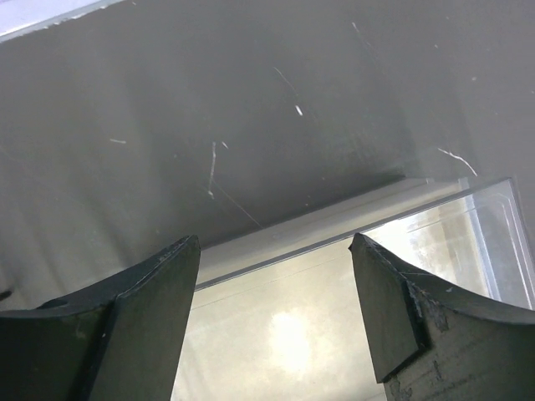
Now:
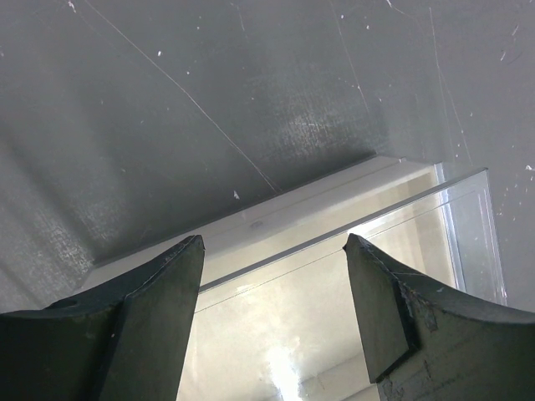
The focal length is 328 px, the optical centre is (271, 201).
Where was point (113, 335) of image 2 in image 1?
on the gripper
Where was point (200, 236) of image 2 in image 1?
on the gripper
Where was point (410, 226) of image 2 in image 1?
hidden
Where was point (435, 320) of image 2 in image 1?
on the gripper
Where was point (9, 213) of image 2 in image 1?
hidden
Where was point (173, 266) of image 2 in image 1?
on the gripper
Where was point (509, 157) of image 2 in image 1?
out of view
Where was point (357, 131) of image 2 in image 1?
hidden
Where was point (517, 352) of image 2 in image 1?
on the gripper
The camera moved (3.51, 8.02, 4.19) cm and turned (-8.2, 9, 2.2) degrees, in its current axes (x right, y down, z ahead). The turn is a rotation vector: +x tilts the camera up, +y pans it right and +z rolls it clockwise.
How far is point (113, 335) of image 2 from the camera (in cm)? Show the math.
Same point in image 1: it moves with the camera, so can't triangulate
Depth ~ 6.9 cm
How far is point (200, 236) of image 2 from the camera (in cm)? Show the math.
Same point in image 1: it moves with the camera, so can't triangulate
Depth ~ 14.6 cm
